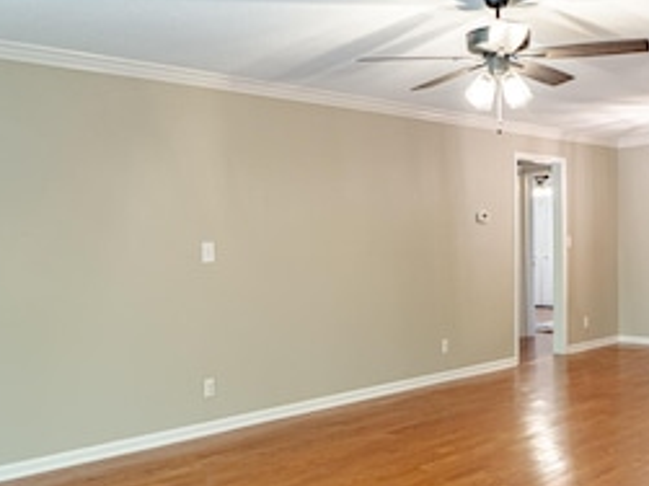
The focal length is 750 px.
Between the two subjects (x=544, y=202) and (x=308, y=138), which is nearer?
(x=308, y=138)

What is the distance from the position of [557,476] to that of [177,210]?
2884mm

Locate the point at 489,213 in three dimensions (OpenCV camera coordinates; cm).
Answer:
(161, -29, 709)

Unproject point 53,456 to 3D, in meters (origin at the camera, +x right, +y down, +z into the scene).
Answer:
(-1.59, 1.26, 4.54)

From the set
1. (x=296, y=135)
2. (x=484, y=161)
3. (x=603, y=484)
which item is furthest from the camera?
(x=484, y=161)

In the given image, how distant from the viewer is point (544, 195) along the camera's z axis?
10276 millimetres

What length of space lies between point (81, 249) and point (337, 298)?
2.05m

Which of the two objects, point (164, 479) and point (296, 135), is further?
point (296, 135)

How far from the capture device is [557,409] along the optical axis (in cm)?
561

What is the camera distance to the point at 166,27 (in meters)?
4.00

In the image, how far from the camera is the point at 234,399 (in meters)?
5.32

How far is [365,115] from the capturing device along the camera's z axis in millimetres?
6071

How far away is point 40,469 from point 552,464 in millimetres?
2996

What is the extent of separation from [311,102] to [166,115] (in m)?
1.19

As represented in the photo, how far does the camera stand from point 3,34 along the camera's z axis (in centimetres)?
418

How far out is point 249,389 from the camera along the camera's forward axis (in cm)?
540

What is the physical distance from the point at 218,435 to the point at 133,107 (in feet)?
7.43

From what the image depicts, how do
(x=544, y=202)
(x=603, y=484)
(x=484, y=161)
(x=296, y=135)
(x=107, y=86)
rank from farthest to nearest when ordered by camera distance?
(x=544, y=202), (x=484, y=161), (x=296, y=135), (x=107, y=86), (x=603, y=484)

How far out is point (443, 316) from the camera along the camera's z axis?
6.71 metres

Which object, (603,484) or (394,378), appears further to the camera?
(394,378)

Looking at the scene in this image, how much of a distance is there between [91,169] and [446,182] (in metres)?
3.24

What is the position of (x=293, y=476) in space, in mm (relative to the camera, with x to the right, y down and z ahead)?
(-163, 1323, 4256)

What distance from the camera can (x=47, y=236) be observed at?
450 centimetres
